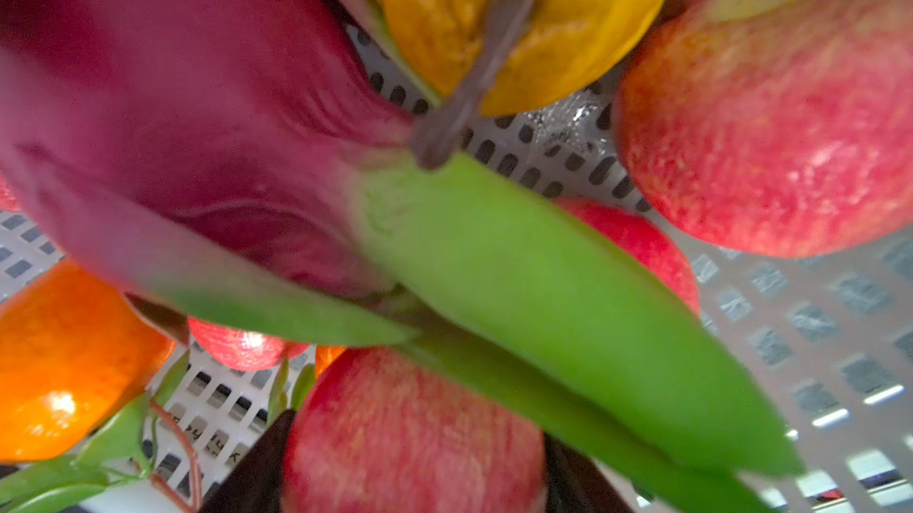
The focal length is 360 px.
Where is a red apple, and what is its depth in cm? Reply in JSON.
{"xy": [414, 466], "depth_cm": 6.1}
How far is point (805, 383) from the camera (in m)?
0.083
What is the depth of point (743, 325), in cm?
9.8
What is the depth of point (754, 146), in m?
0.061
